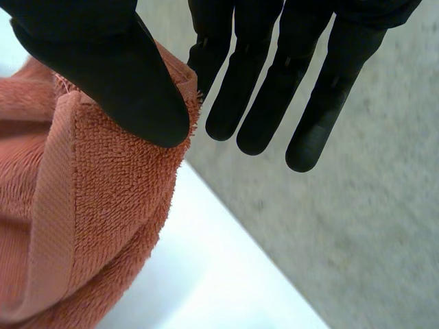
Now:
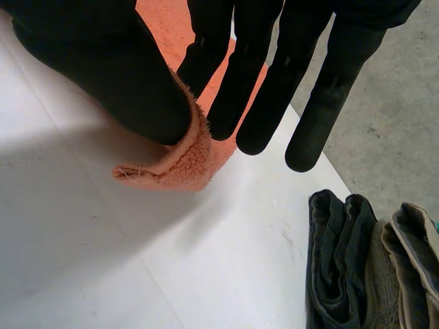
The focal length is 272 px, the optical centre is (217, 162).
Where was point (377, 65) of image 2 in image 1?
[322, 207]
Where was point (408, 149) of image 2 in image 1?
[367, 279]
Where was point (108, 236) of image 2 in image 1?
out of view
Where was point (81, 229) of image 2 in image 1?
out of view
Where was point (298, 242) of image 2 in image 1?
out of view
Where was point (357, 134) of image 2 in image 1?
[319, 267]
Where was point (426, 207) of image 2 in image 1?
out of view
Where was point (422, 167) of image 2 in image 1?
[384, 297]
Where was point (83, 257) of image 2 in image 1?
out of view
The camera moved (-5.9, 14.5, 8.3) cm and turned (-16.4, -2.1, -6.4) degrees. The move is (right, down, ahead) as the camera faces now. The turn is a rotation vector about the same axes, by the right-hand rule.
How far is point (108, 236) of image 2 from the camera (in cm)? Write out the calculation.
Match in image 1: out of view, so can't triangulate
Estimated depth ≈ 14.1 cm
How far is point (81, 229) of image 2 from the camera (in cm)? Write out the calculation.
Match in image 1: out of view, so can't triangulate
Estimated depth ≈ 13.3 cm
